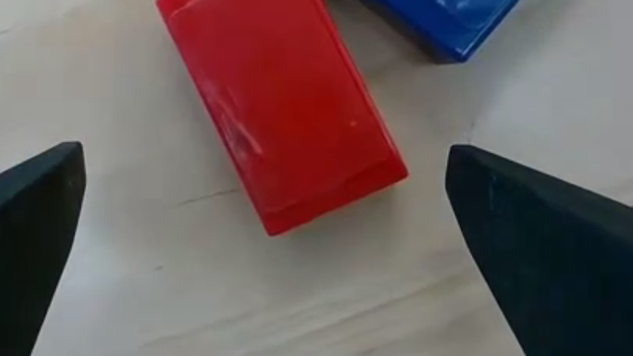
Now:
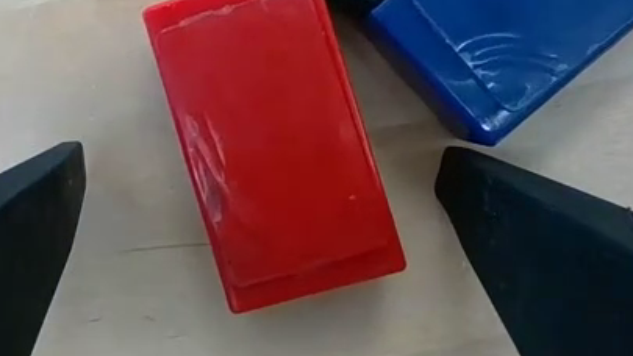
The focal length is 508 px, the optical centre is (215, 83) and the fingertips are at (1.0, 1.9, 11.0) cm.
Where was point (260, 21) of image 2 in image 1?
out of view
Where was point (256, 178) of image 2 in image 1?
[270, 120]
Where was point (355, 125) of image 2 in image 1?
[345, 63]
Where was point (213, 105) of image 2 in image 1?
[225, 67]
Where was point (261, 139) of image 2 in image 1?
[269, 88]
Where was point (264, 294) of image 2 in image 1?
[293, 216]
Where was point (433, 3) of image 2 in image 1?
out of view
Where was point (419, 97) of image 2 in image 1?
[397, 32]
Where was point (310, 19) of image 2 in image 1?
out of view
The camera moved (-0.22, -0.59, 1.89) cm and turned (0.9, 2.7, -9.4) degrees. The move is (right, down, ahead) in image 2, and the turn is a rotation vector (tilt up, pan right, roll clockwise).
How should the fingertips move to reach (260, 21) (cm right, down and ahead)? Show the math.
Same point in image 1: out of view, so can't triangulate
Depth ≈ 9.2 cm
Right of the camera = (x − centre x) × depth / focal length = (260 − 215) × 9.2 / 508 = 0.8 cm
Down from the camera = (y − centre y) × depth / focal length = (21 − 83) × 9.2 / 508 = -1.1 cm
Offset = (right, down, depth) − fingertips = (0.8, -1.1, 9.2) − (1.0, 1.9, 11.0) = (-0.2, -3.0, -1.8) cm
Between the fingers? no
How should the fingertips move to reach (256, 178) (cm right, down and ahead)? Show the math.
Same point in image 1: (270, 120)
Lens distortion: small
Corrected for the turn = (270, 120) rotated by (-0.9, -2.7, 9.4) degrees = (239, 134)
Shift in y = 134 − 178 = -44 px
Pixels from centre = 134 − 83 = 51 px
Depth = (focal length × move down − pixels from centre × move ahead) / shift = (508 × (-0.59) − 51 × 1.89) / (-44) = (-299.72 − 96.39) / (-44) = -396.11 / (-44) = 9.0 cm
Right of the camera = (x − centre x) × depth / focal length = (256 − 215) × 9.0 / 508 = 0.7 cm
Down from the camera = (y − centre y) × depth / focal length = (178 − 83) × 9.0 / 508 = 1.7 cm
Offset = (right, down, depth) − fingertips = (0.7, 1.7, 9.0) − (1.0, 1.9, 11.0) = (-0.3, -0.2, -2.0) cm
Between the fingers? yes
